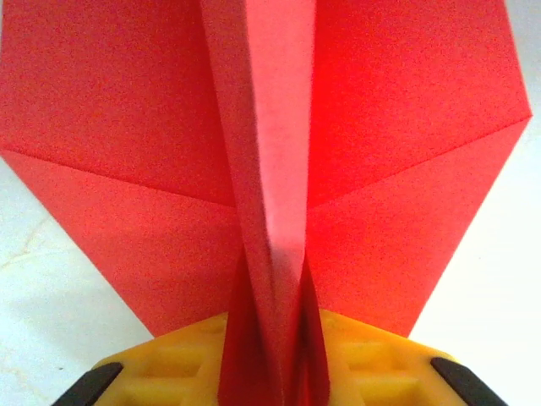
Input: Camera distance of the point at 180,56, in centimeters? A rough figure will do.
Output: About 8 cm.
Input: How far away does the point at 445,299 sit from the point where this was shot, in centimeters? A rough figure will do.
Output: Around 9 cm.
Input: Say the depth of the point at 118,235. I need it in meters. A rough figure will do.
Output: Its depth is about 0.08 m.
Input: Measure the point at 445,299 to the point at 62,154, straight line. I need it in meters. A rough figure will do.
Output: That's roughly 0.11 m.
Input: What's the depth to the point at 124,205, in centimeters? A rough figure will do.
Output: Estimated at 8 cm.
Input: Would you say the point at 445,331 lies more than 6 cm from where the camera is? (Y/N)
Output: Y.
